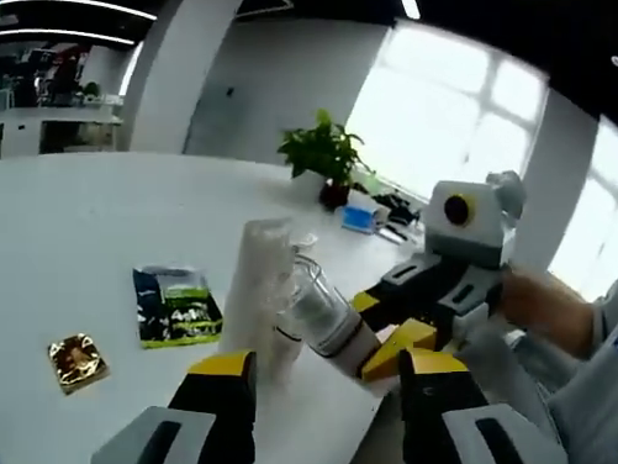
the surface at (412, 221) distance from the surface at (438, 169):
3.0 feet
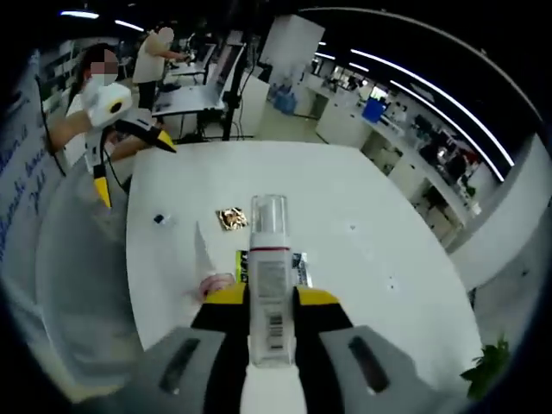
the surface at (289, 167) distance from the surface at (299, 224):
0.8 feet
